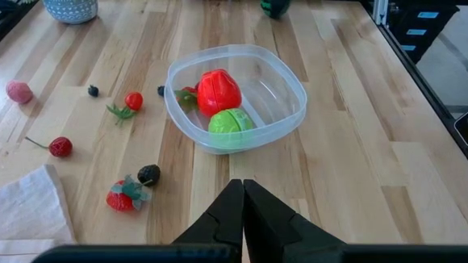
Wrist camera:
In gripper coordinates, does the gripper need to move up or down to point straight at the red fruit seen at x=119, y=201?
down
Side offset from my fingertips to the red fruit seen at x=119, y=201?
4.7 inches to the left
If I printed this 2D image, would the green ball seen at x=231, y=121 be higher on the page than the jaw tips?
yes
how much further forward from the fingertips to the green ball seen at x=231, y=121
approx. 7.8 inches
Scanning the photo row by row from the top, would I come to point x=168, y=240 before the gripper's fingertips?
no
